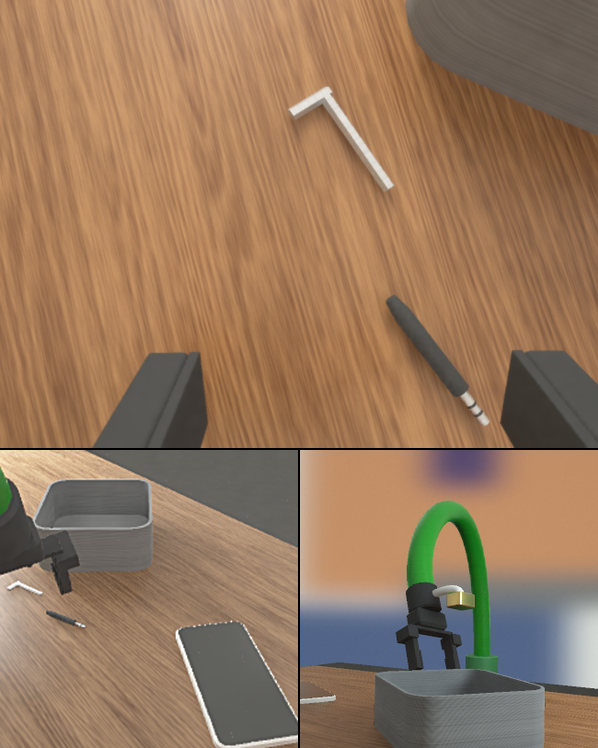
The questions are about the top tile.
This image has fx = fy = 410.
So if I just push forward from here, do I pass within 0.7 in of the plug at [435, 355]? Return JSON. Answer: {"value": false}
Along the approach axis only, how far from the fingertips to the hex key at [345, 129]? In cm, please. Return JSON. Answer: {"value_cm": 6.7}
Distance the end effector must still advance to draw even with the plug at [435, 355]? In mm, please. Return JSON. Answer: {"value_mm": 35}
